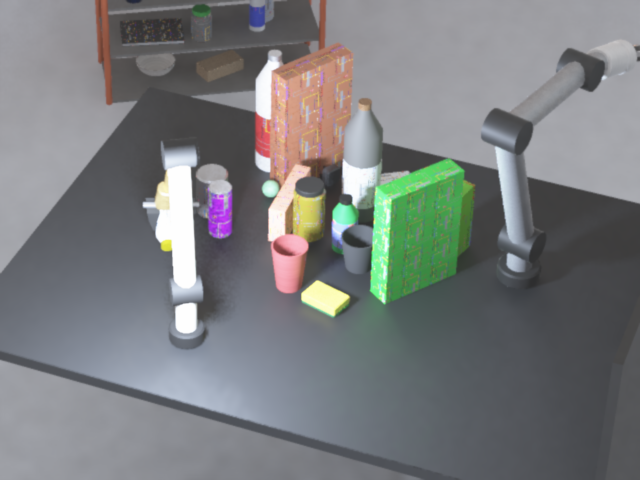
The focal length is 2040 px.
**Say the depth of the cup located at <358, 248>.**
4.53 meters.

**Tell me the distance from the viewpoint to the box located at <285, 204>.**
4.64 meters.

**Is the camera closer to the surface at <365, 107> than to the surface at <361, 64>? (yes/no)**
Yes.

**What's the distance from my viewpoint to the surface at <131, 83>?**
6.44 meters.

